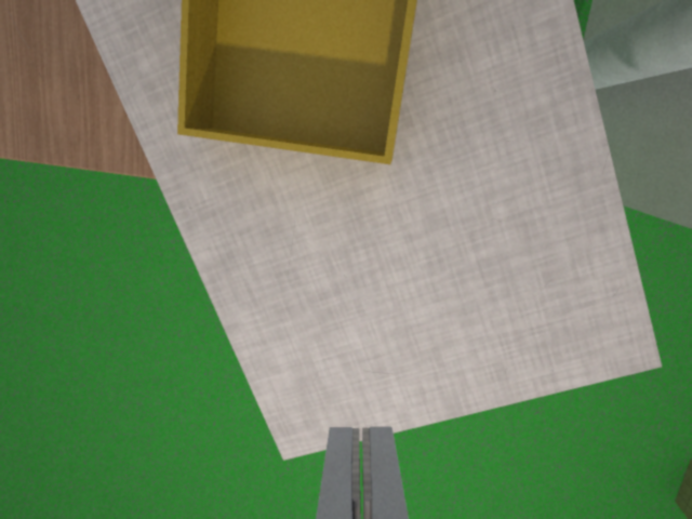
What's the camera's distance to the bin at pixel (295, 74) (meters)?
Approx. 0.42 m.

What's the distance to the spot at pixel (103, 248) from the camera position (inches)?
Approx. 59 in.

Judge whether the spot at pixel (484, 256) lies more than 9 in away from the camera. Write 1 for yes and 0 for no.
1

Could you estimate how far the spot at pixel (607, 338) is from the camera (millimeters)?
Approx. 450 mm.

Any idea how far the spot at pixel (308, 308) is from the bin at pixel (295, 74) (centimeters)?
Approx. 22 cm.

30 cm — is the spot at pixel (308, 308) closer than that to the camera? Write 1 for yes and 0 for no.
0

